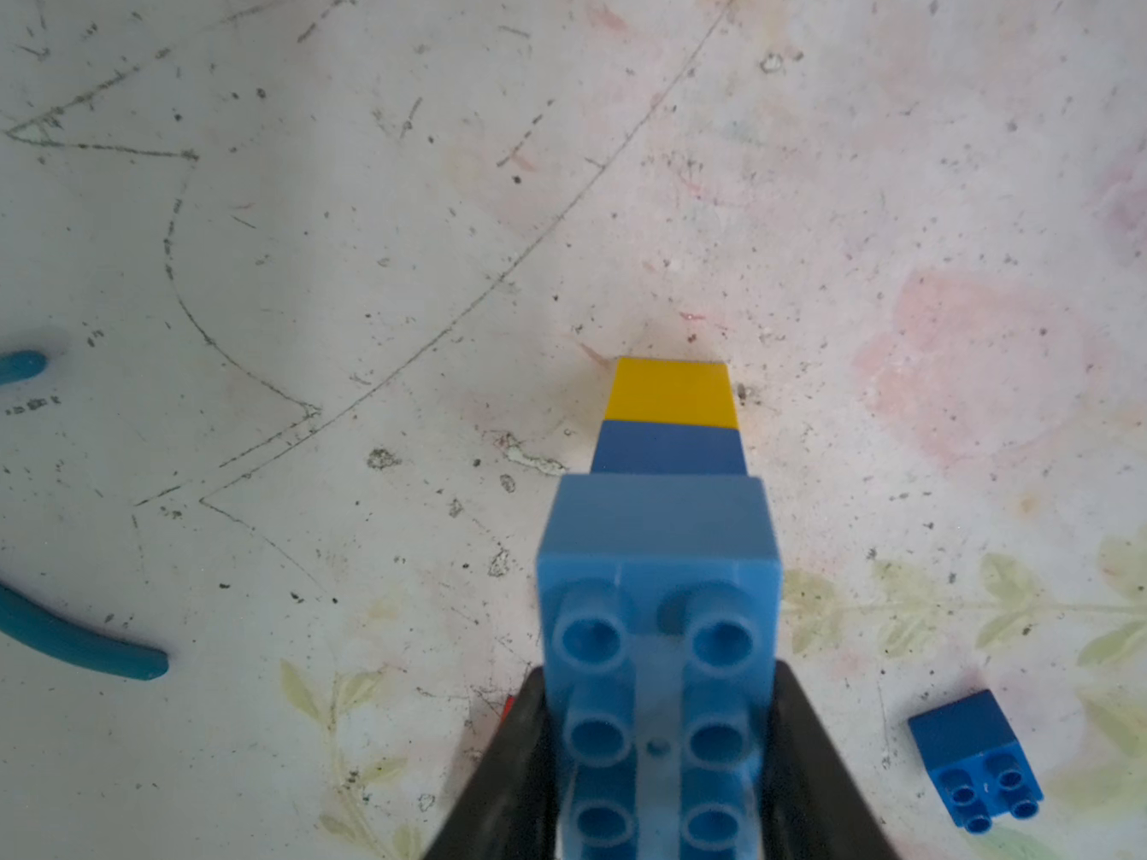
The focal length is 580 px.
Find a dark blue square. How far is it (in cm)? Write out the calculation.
Position in the image: (975, 756)
Edges: (934, 785), (1019, 744)
Span in pixels = √((1019 − 934)² + (785 − 744)²) = 94 px
Physical span ≈ 3.1 cm
Distance from the camera = focal length × physical span / span in pixels = 580 × 3.1 / 94 = 19.1 cm
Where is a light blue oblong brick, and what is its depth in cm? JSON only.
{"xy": [659, 551], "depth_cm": 7.4}
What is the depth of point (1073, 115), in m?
0.142
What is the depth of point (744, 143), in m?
0.147
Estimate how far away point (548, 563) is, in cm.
7.4
